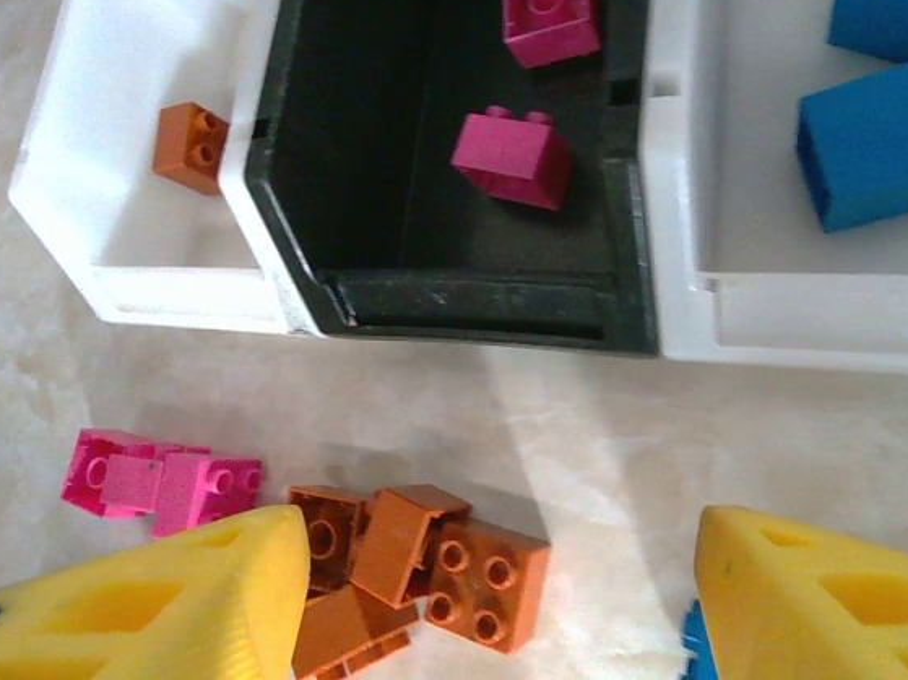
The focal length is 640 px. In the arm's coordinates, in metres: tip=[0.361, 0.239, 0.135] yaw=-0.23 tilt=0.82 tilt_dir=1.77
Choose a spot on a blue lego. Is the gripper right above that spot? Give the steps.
Blue lego: pixel (897, 140)
Going straight down, the gripper lands at: (660, 505)
Gap right in the picture ≈ 0.076 m
Gap up in the picture ≈ 0.093 m
Picture right, in the arm's axes = (cos(yaw), sin(yaw)) = (cos(-0.23), sin(-0.23)) = (0.974, -0.228)
Picture up, in the arm's axes = (-sin(yaw), cos(yaw)) = (0.228, 0.974)
Move = gap right × picture right + gap up × picture up = 0.076 × (0.974, -0.228) + 0.093 × (0.228, 0.974) = (0.095, 0.073) m
Goal = tip + move = (0.361, 0.239) + (0.095, 0.073) = (0.456, 0.312) m
Length of the move = √(0.095² + 0.073²) = 0.120 m
Lined up (within 0.02 m)? 0.120 ≥ 0.02, so no
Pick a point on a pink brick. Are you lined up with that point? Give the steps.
Pink brick: pixel (551, 23)
Going straight down, the gripper lands at: (660, 505)
Gap right in the picture ≈ -0.021 m
Gap up in the picture ≈ 0.170 m
Picture right, in the arm's axes = (cos(yaw), sin(yaw)) = (cos(-0.23), sin(-0.23)) = (0.974, -0.228)
Picture up, in the arm's axes = (-sin(yaw), cos(yaw)) = (0.228, 0.974)
Move = gap right × picture right + gap up × picture up = -0.021 × (0.974, -0.228) + 0.170 × (0.228, 0.974) = (0.018, 0.170) m
Goal = tip + move = (0.361, 0.239) + (0.018, 0.170) = (0.379, 0.409) m
Length of the move = √(0.018² + 0.170²) = 0.171 m
Lined up (within 0.02 m)? 0.171 ≥ 0.02, so no
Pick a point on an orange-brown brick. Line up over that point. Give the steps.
Orange-brown brick: pixel (190, 140)
Going straight down, the gripper lands at: (660, 505)
Gap right in the picture ≈ -0.185 m
Gap up in the picture ≈ 0.154 m
Picture right, in the arm's axes = (cos(yaw), sin(yaw)) = (cos(-0.23), sin(-0.23)) = (0.974, -0.228)
Picture up, in the arm's axes = (-sin(yaw), cos(yaw)) = (0.228, 0.974)
Move = gap right × picture right + gap up × picture up = -0.185 × (0.974, -0.228) + 0.154 × (0.228, 0.974) = (-0.145, 0.192) m
Goal = tip + move = (0.361, 0.239) + (-0.145, 0.192) = (0.216, 0.431) m
Length of the move = √((-0.145)² + 0.192²) = 0.241 m
Lined up before the move (within 0.02 m)? 0.241 ≥ 0.02, so no
